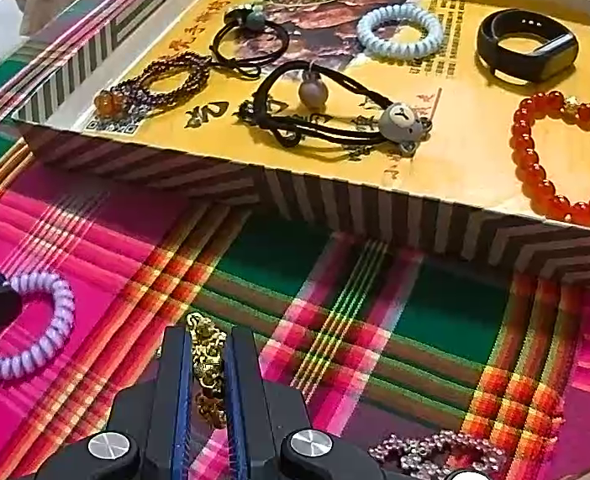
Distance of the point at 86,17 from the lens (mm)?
Looks like 391 millimetres.
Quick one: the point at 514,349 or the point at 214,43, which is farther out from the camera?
It's the point at 214,43.
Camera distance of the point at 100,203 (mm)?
It's about 242 millimetres away.
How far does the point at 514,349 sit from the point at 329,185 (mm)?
90 millimetres
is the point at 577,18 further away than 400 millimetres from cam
No.
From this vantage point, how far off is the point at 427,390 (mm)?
It's 168 millimetres away.
